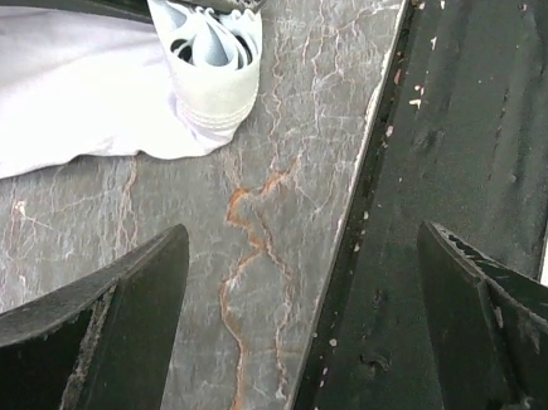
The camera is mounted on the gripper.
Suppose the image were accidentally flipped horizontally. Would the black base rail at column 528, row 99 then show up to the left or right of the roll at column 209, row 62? left
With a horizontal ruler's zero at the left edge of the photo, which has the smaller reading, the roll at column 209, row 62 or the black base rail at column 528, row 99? the roll
